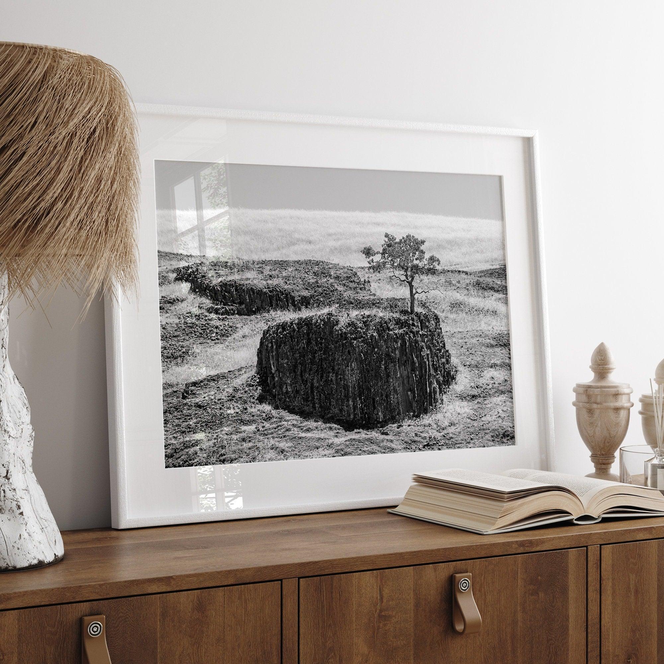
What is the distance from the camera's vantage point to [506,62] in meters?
1.56

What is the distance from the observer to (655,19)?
168cm

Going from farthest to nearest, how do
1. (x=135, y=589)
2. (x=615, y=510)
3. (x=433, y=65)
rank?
1. (x=433, y=65)
2. (x=615, y=510)
3. (x=135, y=589)

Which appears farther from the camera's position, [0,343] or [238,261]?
[238,261]

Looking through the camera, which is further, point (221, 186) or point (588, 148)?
point (588, 148)

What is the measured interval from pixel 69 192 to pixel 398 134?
779 mm

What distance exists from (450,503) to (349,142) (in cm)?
75

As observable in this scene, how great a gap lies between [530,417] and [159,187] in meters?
0.93

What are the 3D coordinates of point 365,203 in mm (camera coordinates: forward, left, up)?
(1431, -70, 271)

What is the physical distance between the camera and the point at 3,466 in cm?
97

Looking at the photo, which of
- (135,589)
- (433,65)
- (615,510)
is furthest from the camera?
(433,65)

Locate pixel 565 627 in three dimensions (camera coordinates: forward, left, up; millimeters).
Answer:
(1122, -386, -489)

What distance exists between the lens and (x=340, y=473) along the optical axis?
137 centimetres

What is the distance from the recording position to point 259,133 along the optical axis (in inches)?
53.5

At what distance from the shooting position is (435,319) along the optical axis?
57.6 inches

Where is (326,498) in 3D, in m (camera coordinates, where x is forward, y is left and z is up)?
(1.35, 0.01, -0.33)

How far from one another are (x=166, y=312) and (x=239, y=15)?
0.62m

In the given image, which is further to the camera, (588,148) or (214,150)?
(588,148)

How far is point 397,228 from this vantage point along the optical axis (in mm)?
1451

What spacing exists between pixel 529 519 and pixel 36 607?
775 millimetres

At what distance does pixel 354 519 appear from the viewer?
1.27m

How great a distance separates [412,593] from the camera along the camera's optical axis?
1.03 m

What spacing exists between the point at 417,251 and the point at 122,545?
82 cm
